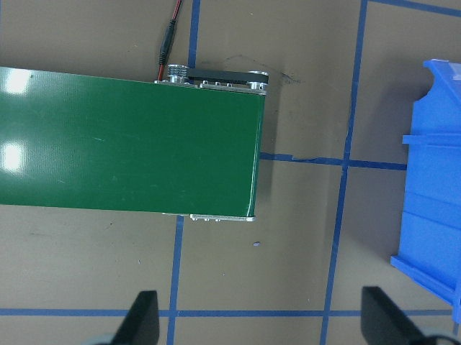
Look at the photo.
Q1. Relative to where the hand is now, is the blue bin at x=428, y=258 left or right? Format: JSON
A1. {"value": "right"}

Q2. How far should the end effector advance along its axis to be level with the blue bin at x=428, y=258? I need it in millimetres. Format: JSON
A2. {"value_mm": 292}

